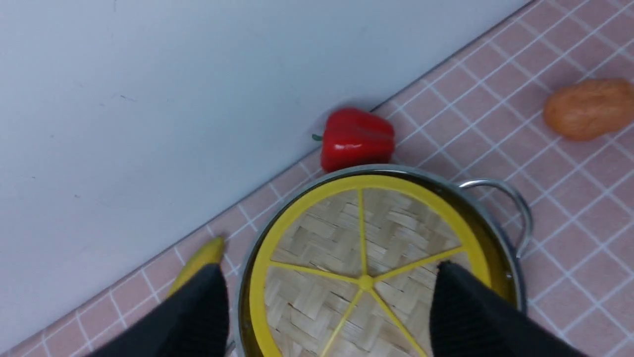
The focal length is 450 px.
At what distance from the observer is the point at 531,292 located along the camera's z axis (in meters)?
0.447

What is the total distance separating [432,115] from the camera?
21.07 inches

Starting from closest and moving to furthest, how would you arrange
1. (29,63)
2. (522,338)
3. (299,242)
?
1. (522,338)
2. (29,63)
3. (299,242)

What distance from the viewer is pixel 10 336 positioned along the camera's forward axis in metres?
0.531

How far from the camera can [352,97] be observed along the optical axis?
526mm

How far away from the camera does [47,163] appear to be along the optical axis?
364mm

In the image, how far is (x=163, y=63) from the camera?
0.347m

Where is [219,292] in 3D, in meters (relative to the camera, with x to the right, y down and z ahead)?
(-0.025, 0.027, 0.111)

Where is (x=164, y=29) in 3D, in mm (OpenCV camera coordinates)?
(-111, -111, 323)

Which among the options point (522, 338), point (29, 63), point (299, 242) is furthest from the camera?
point (299, 242)

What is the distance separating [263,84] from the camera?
0.429m

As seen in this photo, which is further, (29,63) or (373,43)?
(373,43)

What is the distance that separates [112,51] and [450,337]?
303 mm

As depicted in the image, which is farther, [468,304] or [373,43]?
[373,43]

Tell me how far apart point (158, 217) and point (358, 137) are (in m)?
0.242

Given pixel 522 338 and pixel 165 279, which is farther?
pixel 165 279

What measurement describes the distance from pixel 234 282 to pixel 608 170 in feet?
1.393

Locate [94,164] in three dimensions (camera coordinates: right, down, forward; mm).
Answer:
(-196, -17, 392)

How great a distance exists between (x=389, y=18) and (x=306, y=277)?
26.9 centimetres

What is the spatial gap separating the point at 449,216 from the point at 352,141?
0.141 m

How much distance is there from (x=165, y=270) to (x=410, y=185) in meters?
0.321

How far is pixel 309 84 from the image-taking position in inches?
18.38

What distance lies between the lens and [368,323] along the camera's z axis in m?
0.374
